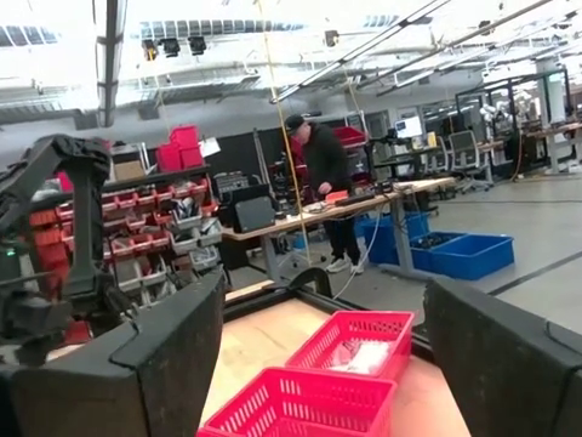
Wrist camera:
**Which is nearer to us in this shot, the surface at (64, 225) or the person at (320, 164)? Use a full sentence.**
Of the surface at (64, 225) and the person at (320, 164), the lower depth value goes to the surface at (64, 225).

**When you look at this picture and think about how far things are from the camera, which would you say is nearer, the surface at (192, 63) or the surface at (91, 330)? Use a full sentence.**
Looking at the surface at (192, 63) and the surface at (91, 330), what sits nearer the lens is the surface at (91, 330).

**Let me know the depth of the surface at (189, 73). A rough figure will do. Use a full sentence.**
The distance from the camera to the surface at (189, 73) is 15 feet.

